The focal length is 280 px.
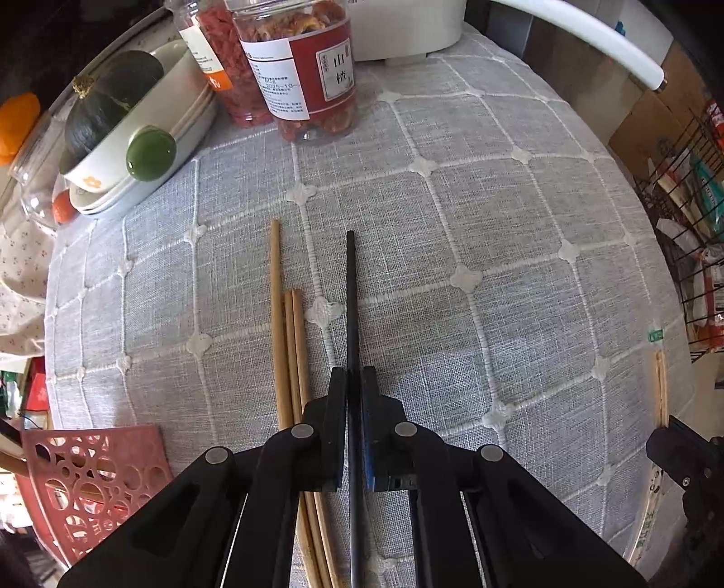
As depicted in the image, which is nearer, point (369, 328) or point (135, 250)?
point (369, 328)

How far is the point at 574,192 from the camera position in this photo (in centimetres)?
13.3

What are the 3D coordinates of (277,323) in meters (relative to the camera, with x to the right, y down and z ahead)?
(-0.038, 0.009, 0.132)

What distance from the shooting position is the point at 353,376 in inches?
4.78

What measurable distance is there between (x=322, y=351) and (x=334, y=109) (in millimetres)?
138

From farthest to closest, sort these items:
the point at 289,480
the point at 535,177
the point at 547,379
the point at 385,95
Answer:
the point at 385,95
the point at 535,177
the point at 547,379
the point at 289,480

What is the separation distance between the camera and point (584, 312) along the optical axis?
0.386ft

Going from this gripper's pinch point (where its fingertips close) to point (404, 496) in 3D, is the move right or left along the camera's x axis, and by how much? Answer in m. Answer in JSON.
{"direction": "right", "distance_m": 0.025}

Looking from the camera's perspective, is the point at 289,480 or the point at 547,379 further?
the point at 547,379

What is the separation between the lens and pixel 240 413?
128 millimetres

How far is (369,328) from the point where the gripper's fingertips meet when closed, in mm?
25

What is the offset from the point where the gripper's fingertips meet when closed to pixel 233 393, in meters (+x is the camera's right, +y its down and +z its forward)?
(-0.063, 0.011, 0.000)

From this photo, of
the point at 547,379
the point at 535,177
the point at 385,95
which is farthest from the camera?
the point at 385,95

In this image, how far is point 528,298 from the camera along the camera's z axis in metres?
0.125

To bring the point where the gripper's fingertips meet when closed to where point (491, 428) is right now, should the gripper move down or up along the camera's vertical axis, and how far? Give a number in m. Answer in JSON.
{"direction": "down", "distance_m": 0.024}

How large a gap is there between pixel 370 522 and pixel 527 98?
1.066 feet

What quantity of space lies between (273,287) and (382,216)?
0.069 metres

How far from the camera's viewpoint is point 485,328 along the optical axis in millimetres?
125

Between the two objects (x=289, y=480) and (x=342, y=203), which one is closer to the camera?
(x=289, y=480)

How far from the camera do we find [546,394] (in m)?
0.112

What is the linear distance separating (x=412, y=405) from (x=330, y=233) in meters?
0.096

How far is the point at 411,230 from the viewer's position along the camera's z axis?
0.460ft

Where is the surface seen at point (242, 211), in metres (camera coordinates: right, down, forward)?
(-0.068, -0.058, 0.153)

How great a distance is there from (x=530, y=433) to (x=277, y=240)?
0.169 metres

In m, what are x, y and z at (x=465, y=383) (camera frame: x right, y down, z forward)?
(0.053, 0.037, 0.120)

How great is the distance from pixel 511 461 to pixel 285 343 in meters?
0.109

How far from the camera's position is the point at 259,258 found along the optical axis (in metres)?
0.146
